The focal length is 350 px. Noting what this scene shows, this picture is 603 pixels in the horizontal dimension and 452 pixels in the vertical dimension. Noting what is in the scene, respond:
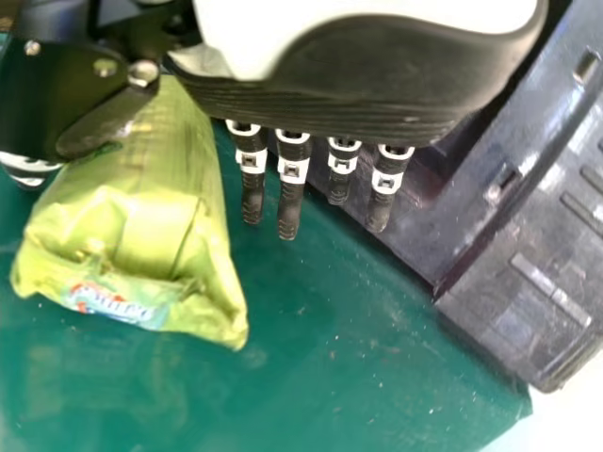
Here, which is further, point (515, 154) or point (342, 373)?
point (515, 154)

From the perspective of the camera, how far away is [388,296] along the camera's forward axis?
0.662ft

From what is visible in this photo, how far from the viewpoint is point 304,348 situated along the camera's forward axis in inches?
5.14

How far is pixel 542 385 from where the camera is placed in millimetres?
175

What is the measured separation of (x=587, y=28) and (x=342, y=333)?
221 mm

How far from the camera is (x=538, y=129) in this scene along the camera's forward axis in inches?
7.06

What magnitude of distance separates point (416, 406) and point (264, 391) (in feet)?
0.230

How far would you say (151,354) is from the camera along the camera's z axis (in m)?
0.092

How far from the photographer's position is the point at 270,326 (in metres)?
0.131

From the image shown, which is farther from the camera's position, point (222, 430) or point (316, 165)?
point (316, 165)

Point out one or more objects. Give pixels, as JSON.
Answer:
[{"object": "packet", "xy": [142, 227]}]

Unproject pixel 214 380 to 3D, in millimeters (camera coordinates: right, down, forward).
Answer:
(-34, 49, 98)

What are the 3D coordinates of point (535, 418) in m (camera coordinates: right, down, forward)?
(0.132, 0.125, 0.177)

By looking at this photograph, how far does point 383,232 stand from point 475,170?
0.230ft

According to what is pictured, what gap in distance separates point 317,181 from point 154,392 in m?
0.178

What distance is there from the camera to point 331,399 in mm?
116

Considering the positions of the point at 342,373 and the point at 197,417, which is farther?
the point at 342,373

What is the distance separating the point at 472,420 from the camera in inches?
5.71
